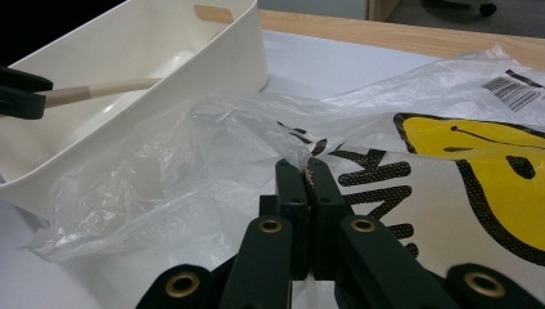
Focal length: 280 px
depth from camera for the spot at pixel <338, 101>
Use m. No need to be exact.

0.27 meters

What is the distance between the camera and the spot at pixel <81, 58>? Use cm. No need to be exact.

33 centimeters

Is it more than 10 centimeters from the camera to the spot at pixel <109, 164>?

Yep

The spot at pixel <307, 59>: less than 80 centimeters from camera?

Yep

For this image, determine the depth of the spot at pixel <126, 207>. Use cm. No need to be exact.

22 centimeters

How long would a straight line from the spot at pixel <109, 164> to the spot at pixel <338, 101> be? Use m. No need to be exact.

0.21 meters

